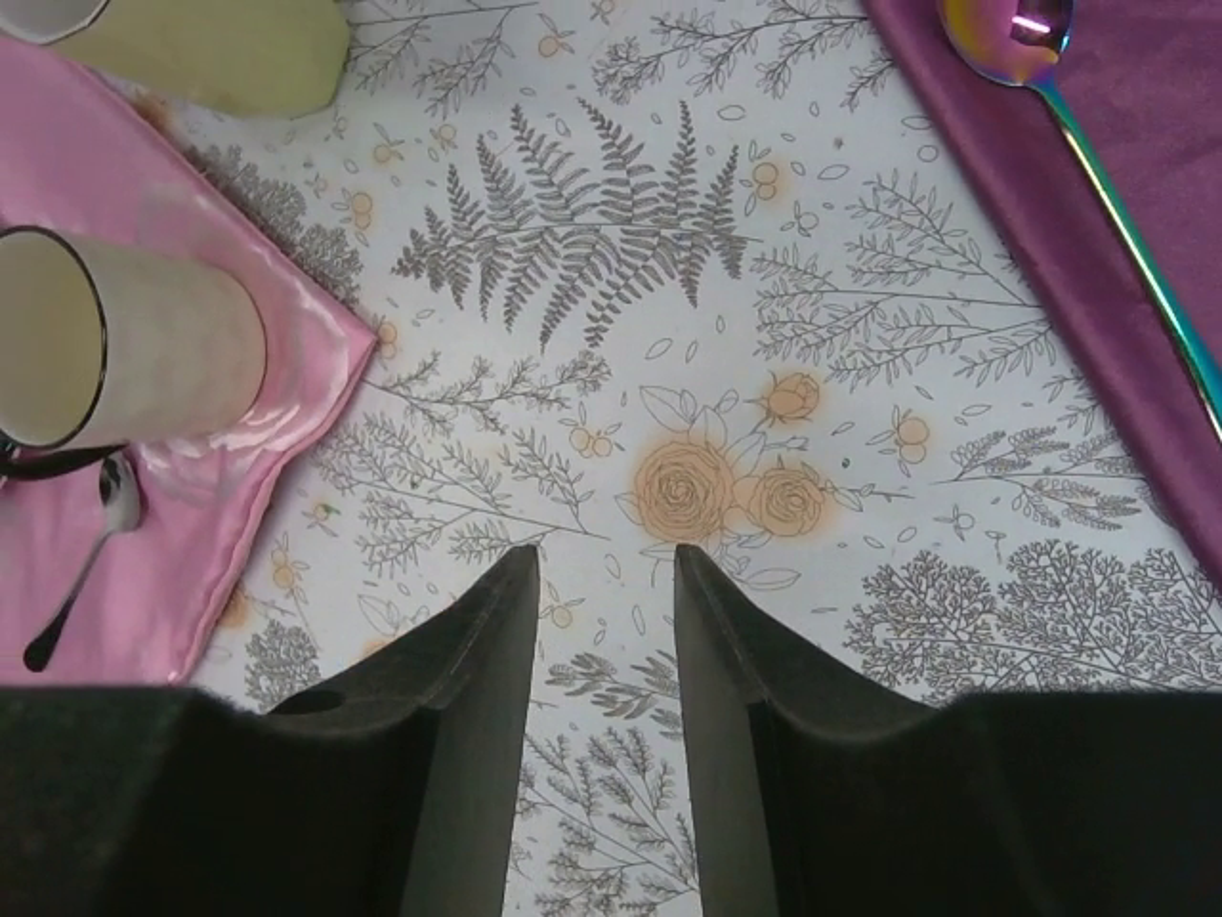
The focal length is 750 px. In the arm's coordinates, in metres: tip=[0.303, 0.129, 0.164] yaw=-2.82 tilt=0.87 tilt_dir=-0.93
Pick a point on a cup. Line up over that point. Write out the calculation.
Cup: pixel (128, 344)
Spot straight below the gripper: (744, 495)
Offset right in the image ≈ -0.225 m
Offset up in the image ≈ 0.057 m
Image right, in the arm's axes = (cos(yaw), sin(yaw)) = (cos(-2.82), sin(-2.82)) = (-0.949, -0.316)
Image up, in the arm's axes = (-sin(yaw), cos(yaw)) = (0.316, -0.949)
Move = offset right × image right + offset up × image up = -0.225 × (-0.949, -0.316) + 0.057 × (0.316, -0.949) = (0.232, 0.017) m
Goal = tip + move = (0.303, 0.129) + (0.232, 0.017) = (0.535, 0.146) m
Distance to move = √(0.232² + 0.017²) = 0.233 m
Already lined up (within 0.02 m)? 0.233 ≥ 0.02, so no
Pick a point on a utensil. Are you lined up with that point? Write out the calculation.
Utensil: pixel (1012, 39)
Spot straight below the gripper: (744, 495)
Offset right in the image ≈ 0.088 m
Offset up in the image ≈ 0.154 m
Image right, in the arm's axes = (cos(yaw), sin(yaw)) = (cos(-2.82), sin(-2.82)) = (-0.949, -0.316)
Image up, in the arm's axes = (-sin(yaw), cos(yaw)) = (0.316, -0.949)
Move = offset right × image right + offset up × image up = 0.088 × (-0.949, -0.316) + 0.154 × (0.316, -0.949) = (-0.035, -0.174) m
Goal = tip + move = (0.303, 0.129) + (-0.035, -0.174) = (0.268, -0.045) m
Distance to move = √((-0.035)² + (-0.174)²) = 0.177 m
Lined up (within 0.02 m)? 0.177 ≥ 0.02, so no
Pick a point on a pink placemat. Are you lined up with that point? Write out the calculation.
Pink placemat: pixel (86, 170)
Spot straight below the gripper: (744, 495)
Offset right in the image ≈ -0.333 m
Offset up in the image ≈ 0.154 m
Image right, in the arm's axes = (cos(yaw), sin(yaw)) = (cos(-2.82), sin(-2.82)) = (-0.949, -0.316)
Image up, in the arm's axes = (-sin(yaw), cos(yaw)) = (0.316, -0.949)
Move = offset right × image right + offset up × image up = -0.333 × (-0.949, -0.316) + 0.154 × (0.316, -0.949) = (0.365, -0.041) m
Goal = tip + move = (0.303, 0.129) + (0.365, -0.041) = (0.668, 0.088) m
Distance to move = √(0.365² + (-0.041)²) = 0.367 m
Lined up (within 0.02 m)? 0.367 ≥ 0.02, so no
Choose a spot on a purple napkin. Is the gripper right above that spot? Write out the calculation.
Purple napkin: pixel (1138, 75)
Spot straight below the gripper: (744, 495)
Offset right in the image ≈ 0.124 m
Offset up in the image ≈ 0.139 m
Image right, in the arm's axes = (cos(yaw), sin(yaw)) = (cos(-2.82), sin(-2.82)) = (-0.949, -0.316)
Image up, in the arm's axes = (-sin(yaw), cos(yaw)) = (0.316, -0.949)
Move = offset right × image right + offset up × image up = 0.124 × (-0.949, -0.316) + 0.139 × (0.316, -0.949) = (-0.074, -0.171) m
Goal = tip + move = (0.303, 0.129) + (-0.074, -0.171) = (0.229, -0.042) m
Distance to move = √((-0.074)² + (-0.171)²) = 0.186 m
Lined up (within 0.02 m)? 0.186 ≥ 0.02, so no
